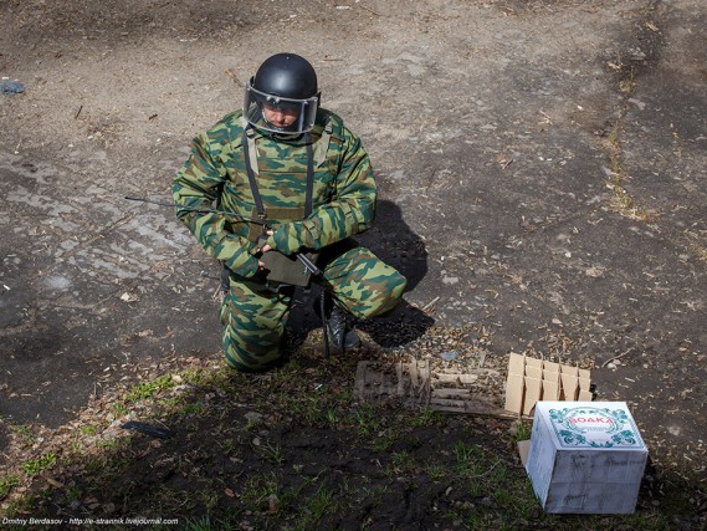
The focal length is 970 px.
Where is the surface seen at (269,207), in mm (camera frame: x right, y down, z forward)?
(-502, -347, 5791)

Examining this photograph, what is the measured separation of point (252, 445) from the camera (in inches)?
220

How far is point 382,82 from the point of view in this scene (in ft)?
32.0

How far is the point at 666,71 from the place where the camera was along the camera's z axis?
1016 cm

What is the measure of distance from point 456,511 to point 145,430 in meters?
1.87

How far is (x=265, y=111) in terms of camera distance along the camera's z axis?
18.3 ft

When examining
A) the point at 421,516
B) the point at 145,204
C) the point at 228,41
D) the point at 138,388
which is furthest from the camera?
the point at 228,41

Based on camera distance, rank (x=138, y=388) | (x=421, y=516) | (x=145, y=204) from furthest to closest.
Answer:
1. (x=145, y=204)
2. (x=138, y=388)
3. (x=421, y=516)

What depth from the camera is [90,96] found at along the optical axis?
375 inches

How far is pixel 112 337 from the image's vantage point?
6.60 meters

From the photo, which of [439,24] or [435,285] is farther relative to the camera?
[439,24]

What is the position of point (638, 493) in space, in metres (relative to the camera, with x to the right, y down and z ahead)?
(1.51, 1.20, 5.14)

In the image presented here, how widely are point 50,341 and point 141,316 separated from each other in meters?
0.62

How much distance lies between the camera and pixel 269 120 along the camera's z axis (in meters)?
5.59

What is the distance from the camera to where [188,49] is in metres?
10.4

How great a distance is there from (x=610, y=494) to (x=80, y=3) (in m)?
8.62

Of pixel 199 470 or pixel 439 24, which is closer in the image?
pixel 199 470

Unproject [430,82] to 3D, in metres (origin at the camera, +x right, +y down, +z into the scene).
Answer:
(0.77, -1.83, 9.76)

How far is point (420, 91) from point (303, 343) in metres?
3.93

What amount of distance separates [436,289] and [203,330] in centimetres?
170

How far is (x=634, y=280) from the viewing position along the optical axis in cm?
718

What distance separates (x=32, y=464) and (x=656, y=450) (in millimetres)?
3597
